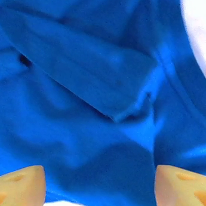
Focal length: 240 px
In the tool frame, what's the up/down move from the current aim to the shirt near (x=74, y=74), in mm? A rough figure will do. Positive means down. -7
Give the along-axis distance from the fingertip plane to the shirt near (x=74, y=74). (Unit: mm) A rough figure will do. 91
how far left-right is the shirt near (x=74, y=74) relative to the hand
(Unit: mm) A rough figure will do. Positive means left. 18
